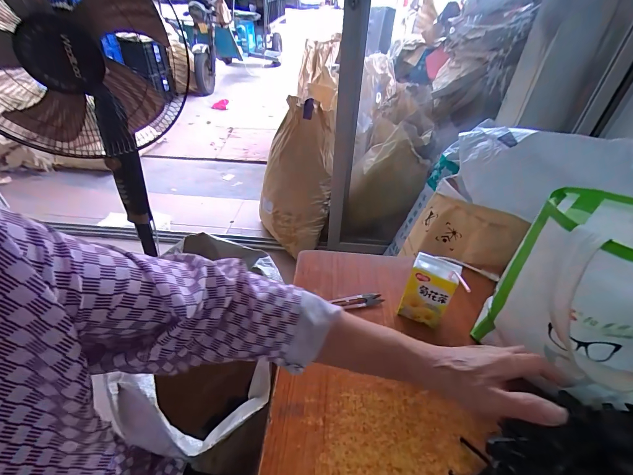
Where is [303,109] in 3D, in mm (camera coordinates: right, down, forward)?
(-51, -514, 1212)

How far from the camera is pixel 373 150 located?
1319 mm

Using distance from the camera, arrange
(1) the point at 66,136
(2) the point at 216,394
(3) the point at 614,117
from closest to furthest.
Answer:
(1) the point at 66,136 < (2) the point at 216,394 < (3) the point at 614,117

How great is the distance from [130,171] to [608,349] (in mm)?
938

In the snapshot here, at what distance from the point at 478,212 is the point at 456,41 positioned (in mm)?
1232

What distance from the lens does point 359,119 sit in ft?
4.388

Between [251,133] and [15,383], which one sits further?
[251,133]

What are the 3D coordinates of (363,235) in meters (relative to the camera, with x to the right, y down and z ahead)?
(0.240, -0.013, 1.553)

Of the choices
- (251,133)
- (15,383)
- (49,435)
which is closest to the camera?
(15,383)

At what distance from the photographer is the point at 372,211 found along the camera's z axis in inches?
57.85

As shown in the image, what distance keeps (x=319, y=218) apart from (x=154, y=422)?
1067mm

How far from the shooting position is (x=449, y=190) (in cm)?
72.5

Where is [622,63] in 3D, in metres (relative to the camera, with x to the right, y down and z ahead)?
(0.909, -0.517, 0.898)

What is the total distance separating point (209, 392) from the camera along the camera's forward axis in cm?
89.1

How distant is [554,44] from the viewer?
1038 mm

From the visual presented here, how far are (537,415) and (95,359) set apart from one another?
377 millimetres

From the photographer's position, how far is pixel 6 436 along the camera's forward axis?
0.640 ft

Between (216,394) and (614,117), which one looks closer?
(216,394)

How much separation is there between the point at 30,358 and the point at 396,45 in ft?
8.618

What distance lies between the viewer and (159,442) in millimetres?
388

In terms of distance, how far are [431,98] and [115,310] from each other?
1717 millimetres

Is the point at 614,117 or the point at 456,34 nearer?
the point at 614,117

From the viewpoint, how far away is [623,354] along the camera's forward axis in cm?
31.2
